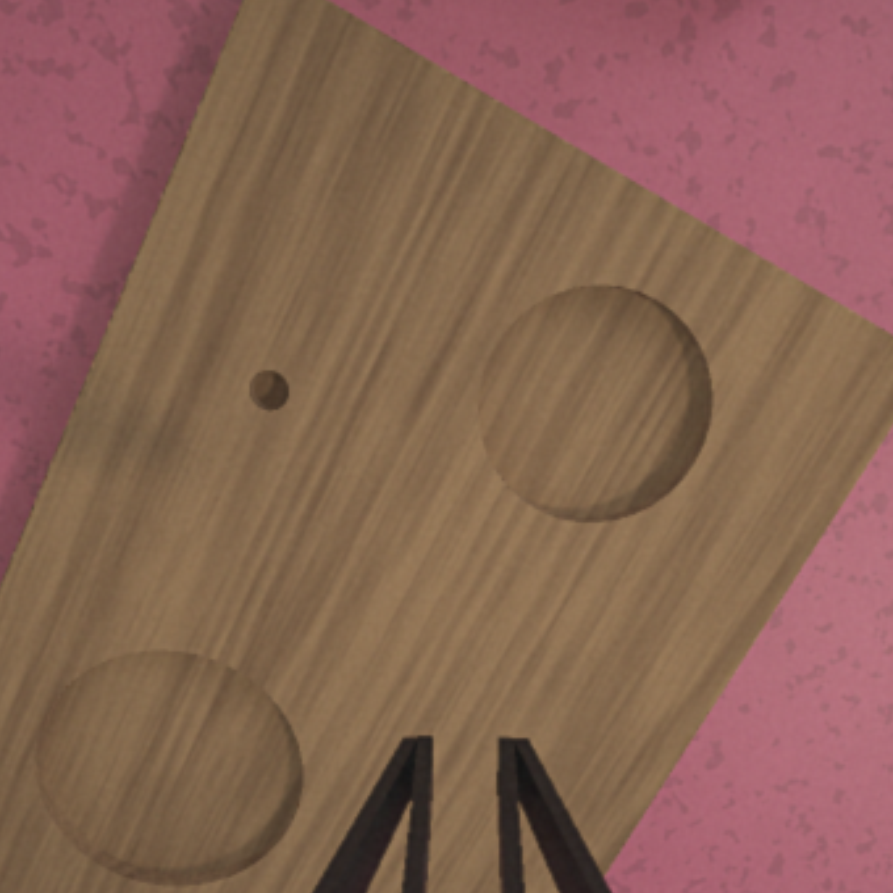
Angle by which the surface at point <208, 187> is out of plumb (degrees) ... 90
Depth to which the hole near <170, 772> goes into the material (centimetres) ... 0.4
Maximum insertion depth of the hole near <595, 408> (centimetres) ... 0.4
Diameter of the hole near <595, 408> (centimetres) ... 4.2
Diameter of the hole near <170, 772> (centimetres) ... 5.1
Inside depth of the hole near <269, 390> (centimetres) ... 0.4
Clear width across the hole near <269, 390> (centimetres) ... 0.7
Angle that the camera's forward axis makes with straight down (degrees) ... 9
